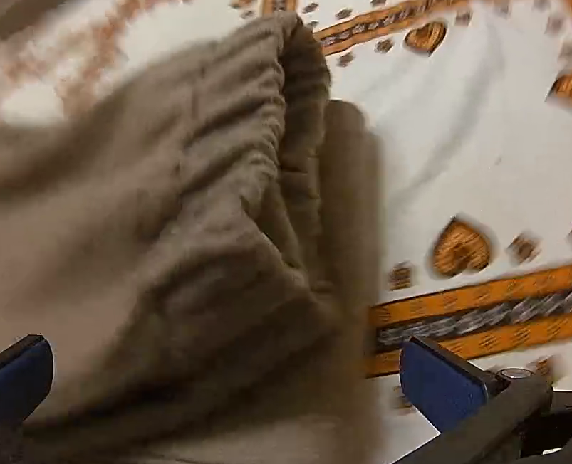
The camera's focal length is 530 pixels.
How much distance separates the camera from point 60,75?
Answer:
50 centimeters
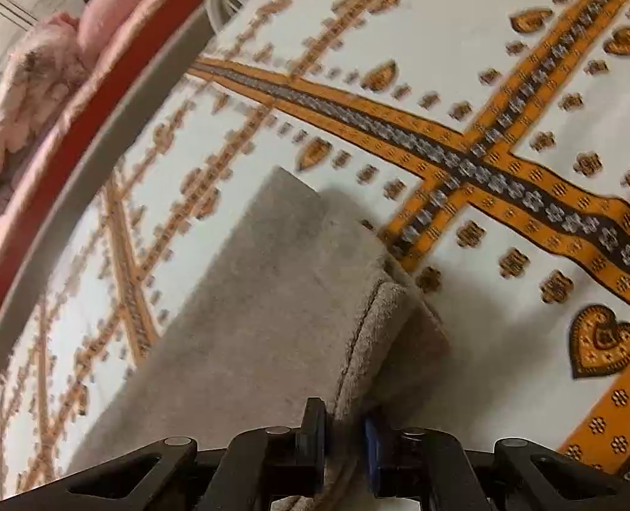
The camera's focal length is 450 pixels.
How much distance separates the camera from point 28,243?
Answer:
110 centimeters
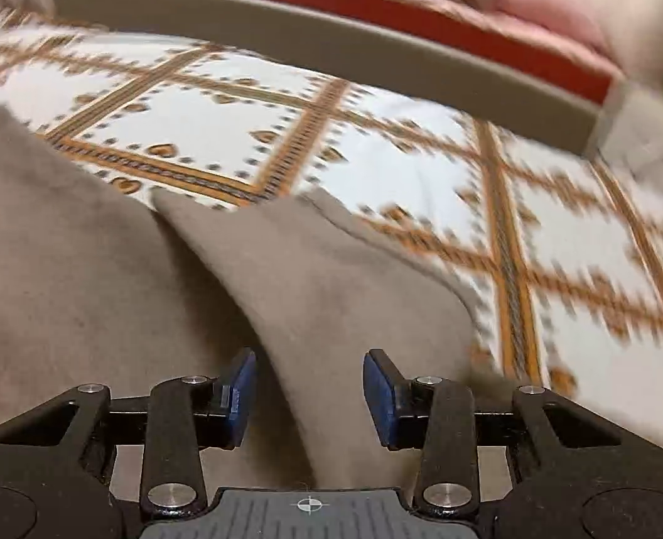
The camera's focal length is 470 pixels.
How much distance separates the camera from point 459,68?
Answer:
103 centimeters
